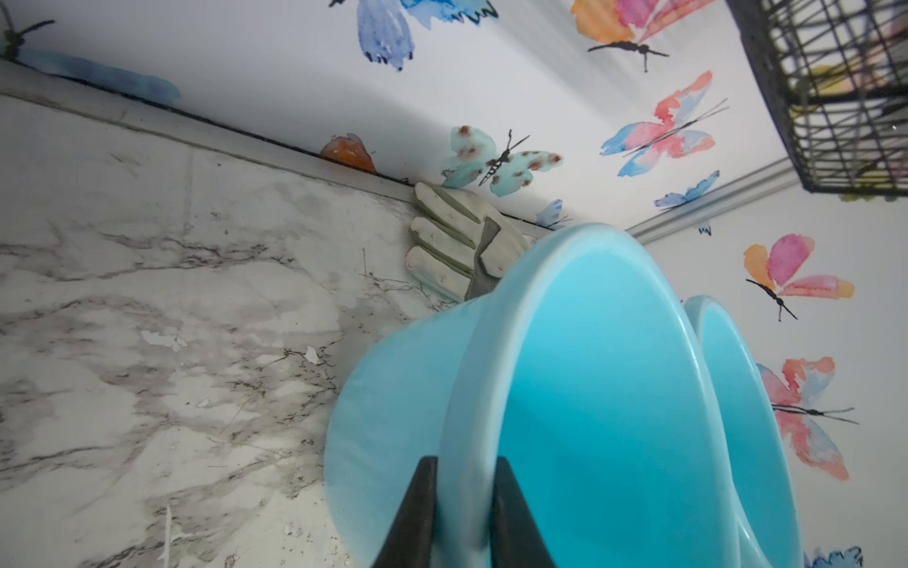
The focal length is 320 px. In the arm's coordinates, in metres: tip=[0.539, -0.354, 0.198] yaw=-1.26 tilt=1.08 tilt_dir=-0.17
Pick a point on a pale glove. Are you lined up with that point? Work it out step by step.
Pale glove: pixel (457, 241)
Spot straight below the gripper: (291, 457)
Offset right in the picture ≈ 0.132 m
Offset up in the picture ≈ 0.204 m
Picture right, in the arm's axes = (cos(yaw), sin(yaw)) = (cos(-1.26), sin(-1.26)) = (0.306, -0.952)
Picture up, in the arm's axes = (-sin(yaw), cos(yaw)) = (0.952, 0.306)
Move = offset right × picture right + offset up × picture up = 0.132 × (0.306, -0.952) + 0.204 × (0.952, 0.306) = (0.235, -0.063) m
New position = tip + move = (0.539, -0.354) + (0.235, -0.063) = (0.774, -0.417) m
Distance to move = √(0.235² + (-0.063)²) = 0.243 m
Lined up (within 0.02 m)? 0.243 ≥ 0.02, so no
